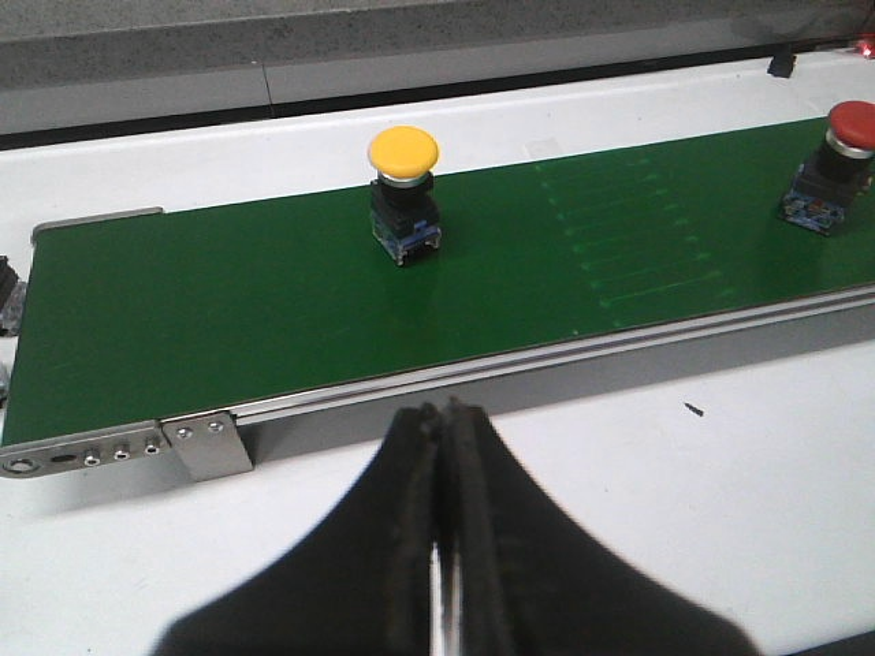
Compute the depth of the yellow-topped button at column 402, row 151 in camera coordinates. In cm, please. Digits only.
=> 35.2
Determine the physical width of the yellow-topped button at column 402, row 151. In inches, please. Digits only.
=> 1.4
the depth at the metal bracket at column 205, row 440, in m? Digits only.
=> 0.354
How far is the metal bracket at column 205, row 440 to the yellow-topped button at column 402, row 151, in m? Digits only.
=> 0.184
